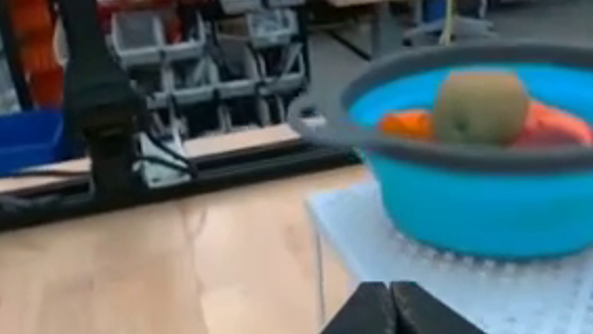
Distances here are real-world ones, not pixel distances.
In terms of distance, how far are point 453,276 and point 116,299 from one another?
14.20 inches

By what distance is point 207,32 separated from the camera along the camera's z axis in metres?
2.386

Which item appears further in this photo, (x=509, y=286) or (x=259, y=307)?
(x=259, y=307)

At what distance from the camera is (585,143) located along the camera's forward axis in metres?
0.323

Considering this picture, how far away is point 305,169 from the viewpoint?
2.728 ft

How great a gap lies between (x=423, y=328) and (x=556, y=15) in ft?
16.618

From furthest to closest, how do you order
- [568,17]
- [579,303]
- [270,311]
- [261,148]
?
[568,17] > [261,148] > [270,311] > [579,303]

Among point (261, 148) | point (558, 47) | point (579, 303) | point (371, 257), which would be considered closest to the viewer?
point (579, 303)

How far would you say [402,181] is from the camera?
345mm

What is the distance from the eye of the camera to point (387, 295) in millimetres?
99

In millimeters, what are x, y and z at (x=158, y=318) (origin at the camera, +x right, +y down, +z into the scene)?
(-118, 131, 582)

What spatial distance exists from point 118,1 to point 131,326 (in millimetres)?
1887

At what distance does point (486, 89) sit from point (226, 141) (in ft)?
2.079

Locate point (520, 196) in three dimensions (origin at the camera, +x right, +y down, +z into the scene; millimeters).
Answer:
(106, 14, 316)

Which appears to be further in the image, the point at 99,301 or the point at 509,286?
the point at 99,301

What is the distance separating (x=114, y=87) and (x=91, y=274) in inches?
7.95

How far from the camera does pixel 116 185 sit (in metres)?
0.781

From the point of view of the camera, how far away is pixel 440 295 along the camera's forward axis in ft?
1.129

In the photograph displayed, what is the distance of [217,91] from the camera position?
94.53 inches

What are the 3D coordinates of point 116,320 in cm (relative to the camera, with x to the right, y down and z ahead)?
(-15.4, 13.3, 58.5)

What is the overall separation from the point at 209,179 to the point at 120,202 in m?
0.104

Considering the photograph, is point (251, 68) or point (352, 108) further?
point (251, 68)

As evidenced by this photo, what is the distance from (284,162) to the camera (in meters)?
0.830
